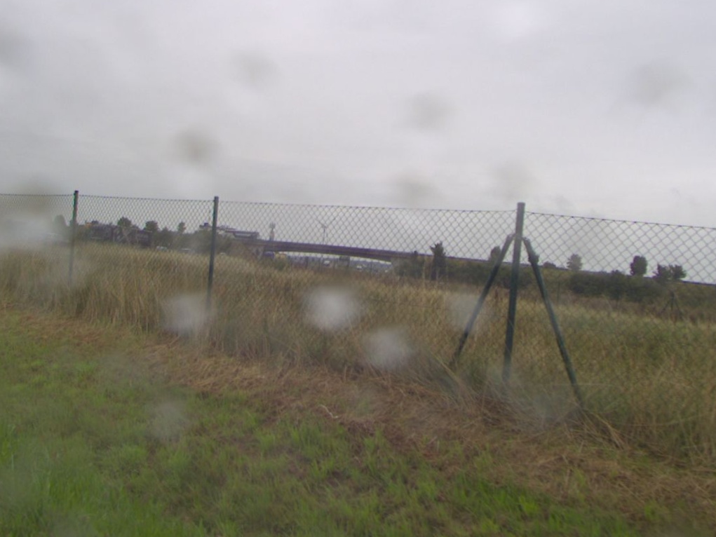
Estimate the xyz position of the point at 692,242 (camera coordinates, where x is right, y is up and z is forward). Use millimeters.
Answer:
(2502, 189, 5411)

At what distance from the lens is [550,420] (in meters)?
5.57

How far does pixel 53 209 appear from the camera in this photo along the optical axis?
9778mm

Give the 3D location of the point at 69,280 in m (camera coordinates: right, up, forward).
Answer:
(-4.15, -0.16, 9.67)

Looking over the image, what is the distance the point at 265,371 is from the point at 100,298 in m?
3.42

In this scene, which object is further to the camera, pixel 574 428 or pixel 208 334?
pixel 208 334

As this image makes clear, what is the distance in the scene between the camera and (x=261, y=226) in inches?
293

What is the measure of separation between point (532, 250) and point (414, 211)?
1.16 metres

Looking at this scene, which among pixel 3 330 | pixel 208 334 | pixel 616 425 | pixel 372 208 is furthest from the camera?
pixel 3 330

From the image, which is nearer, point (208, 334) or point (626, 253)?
point (626, 253)

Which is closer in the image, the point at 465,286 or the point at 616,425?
the point at 616,425

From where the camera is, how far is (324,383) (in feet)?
21.5

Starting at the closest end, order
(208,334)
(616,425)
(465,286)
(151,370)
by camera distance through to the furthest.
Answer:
(616,425)
(151,370)
(208,334)
(465,286)

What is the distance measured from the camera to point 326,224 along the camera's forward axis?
696 cm

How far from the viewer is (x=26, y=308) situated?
9.81 m

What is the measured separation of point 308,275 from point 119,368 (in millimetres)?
49811

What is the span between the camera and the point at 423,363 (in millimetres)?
6220

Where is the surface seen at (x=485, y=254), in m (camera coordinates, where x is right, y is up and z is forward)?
(1.06, 0.11, 5.92)

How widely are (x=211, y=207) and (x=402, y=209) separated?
2.54 m

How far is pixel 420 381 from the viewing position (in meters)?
6.19

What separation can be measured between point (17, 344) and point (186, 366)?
2426 millimetres

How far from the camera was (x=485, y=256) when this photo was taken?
592cm

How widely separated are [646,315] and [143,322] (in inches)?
1426
